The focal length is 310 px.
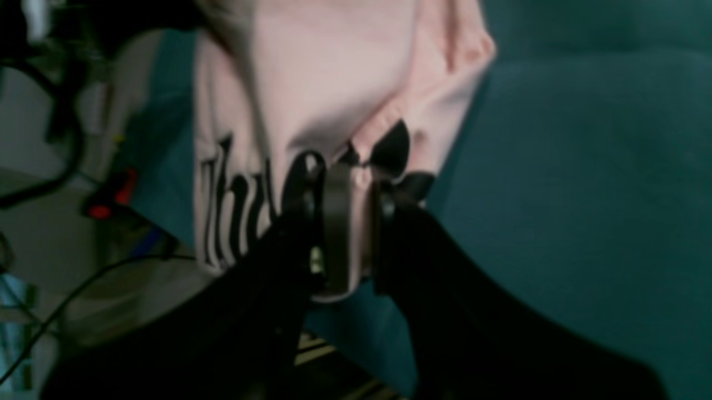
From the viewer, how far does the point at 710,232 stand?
10.5 centimetres

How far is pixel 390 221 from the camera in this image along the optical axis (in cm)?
8.7

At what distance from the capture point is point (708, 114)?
109 mm

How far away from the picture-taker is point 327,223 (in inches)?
3.56
